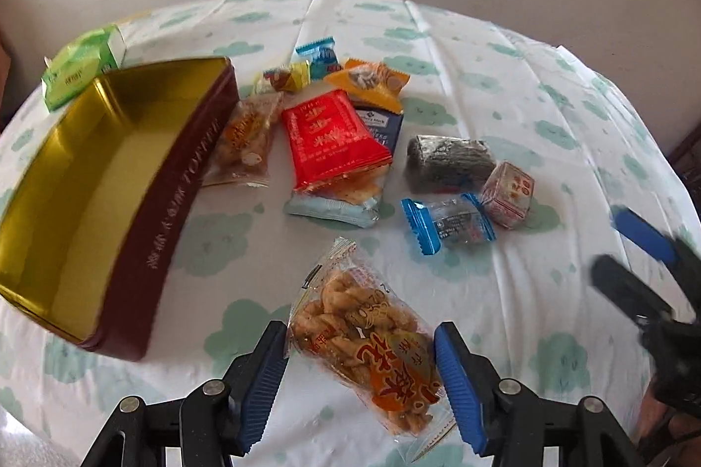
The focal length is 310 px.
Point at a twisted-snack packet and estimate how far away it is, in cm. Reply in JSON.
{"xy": [349, 321], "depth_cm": 11.2}
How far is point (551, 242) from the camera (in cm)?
22.0
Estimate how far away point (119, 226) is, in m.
0.179
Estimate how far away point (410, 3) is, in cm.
42.4
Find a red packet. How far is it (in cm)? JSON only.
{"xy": [333, 145], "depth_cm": 18.7}
